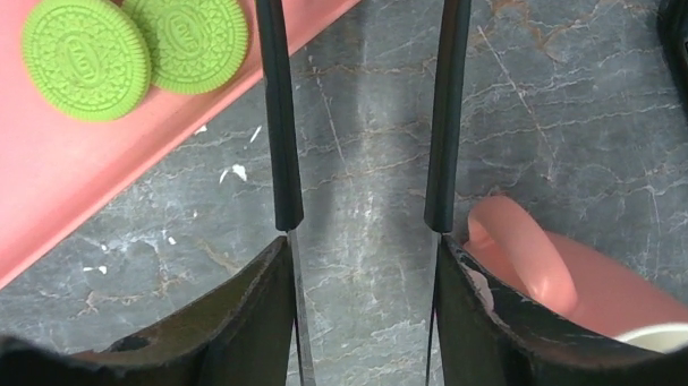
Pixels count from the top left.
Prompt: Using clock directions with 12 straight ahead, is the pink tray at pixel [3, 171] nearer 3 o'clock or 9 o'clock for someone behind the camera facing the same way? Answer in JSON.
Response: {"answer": "9 o'clock"}

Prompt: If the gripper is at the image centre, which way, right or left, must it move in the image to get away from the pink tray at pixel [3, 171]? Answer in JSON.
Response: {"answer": "right"}

